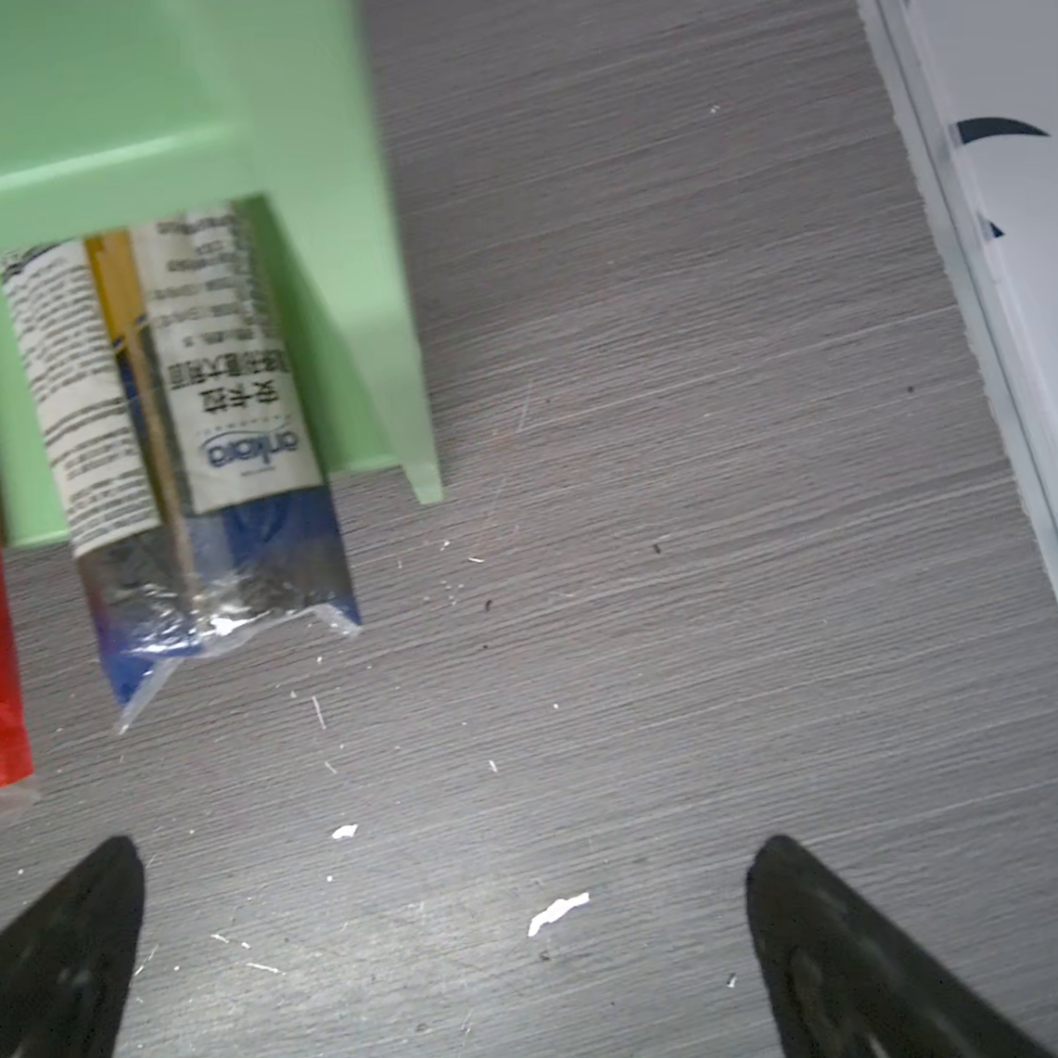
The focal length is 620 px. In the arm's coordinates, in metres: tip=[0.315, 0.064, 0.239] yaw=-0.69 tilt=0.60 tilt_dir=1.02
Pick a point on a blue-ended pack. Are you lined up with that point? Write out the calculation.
Blue-ended pack: at (219, 545)
Spot straight below the gripper: (489, 675)
Gap right in the image ≈ -0.072 m
Gap up in the image ≈ 0.052 m
Image right, in the arm's axes = (cos(yaw), sin(yaw)) = (cos(-0.69), sin(-0.69)) = (0.771, -0.637)
Image up, in the arm's axes = (-sin(yaw), cos(yaw)) = (0.637, 0.771)
Move = gap right × image right + gap up × image up = -0.072 × (0.771, -0.637) + 0.052 × (0.637, 0.771) = (-0.022, 0.086) m
Target = tip + move = (0.315, 0.064) + (-0.022, 0.086) = (0.293, 0.150) m
Distance to move = √((-0.022)² + 0.086²) = 0.089 m
Lined up (within 0.02 m)? 0.089 ≥ 0.02, so no
